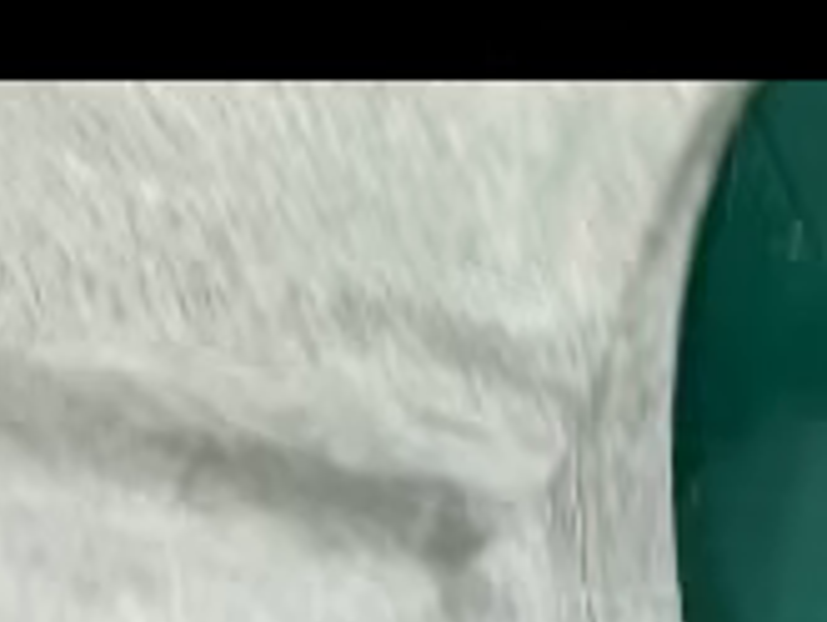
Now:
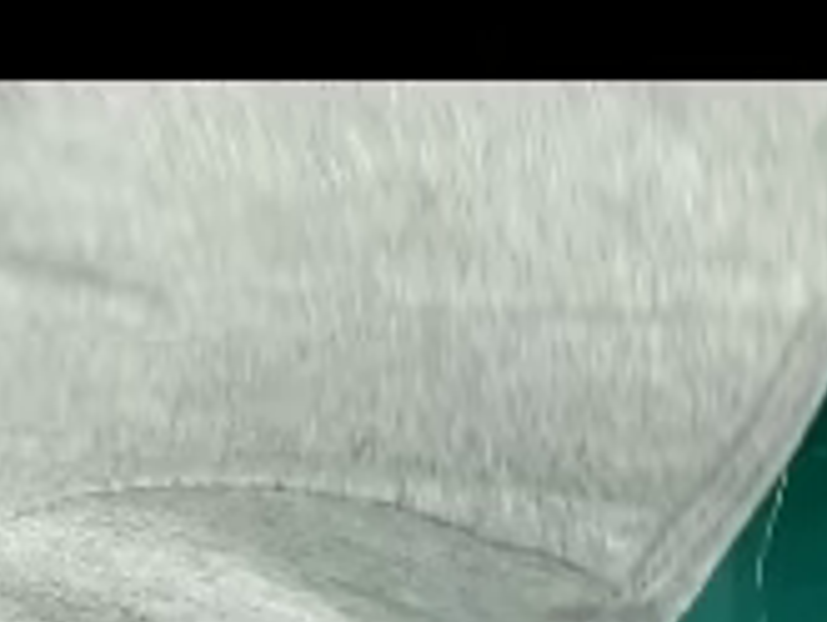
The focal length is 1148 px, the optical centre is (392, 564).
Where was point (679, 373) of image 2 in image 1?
out of view
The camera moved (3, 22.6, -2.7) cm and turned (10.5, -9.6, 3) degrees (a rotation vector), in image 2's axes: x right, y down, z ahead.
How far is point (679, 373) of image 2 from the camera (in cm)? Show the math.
In image 1: out of view, so can't triangulate
Depth: about 27.5 cm
